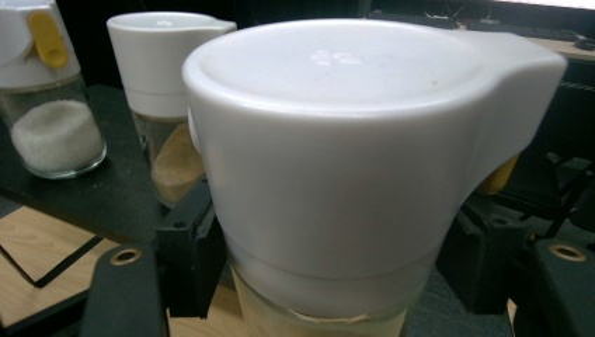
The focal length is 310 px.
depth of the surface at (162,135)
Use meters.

0.177 m.

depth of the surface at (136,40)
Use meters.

0.148 m.

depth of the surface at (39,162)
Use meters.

0.216 m.

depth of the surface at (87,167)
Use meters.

0.231 m.

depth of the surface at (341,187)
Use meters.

0.050 m.

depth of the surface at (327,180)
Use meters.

0.050 m.

